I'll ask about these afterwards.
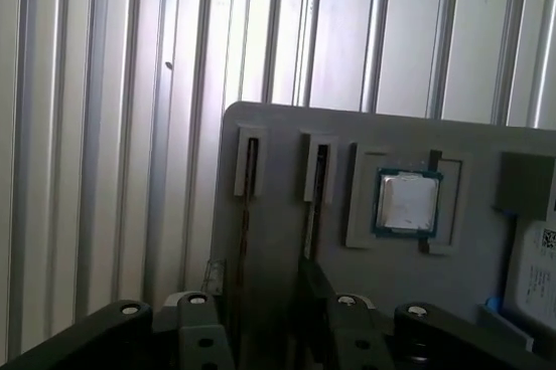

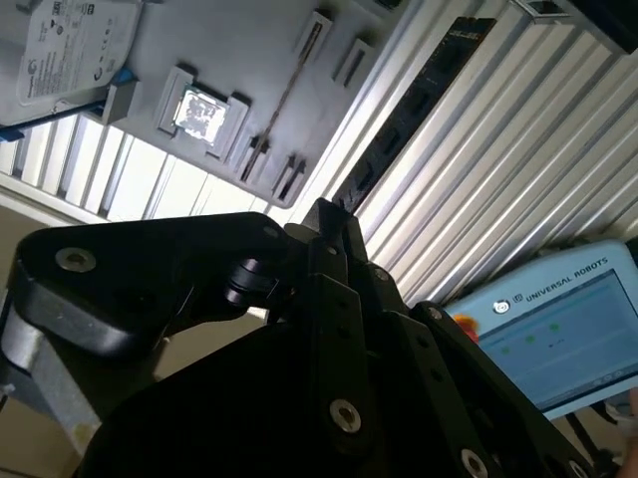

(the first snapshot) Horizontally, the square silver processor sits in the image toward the right.
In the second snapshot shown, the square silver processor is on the left.
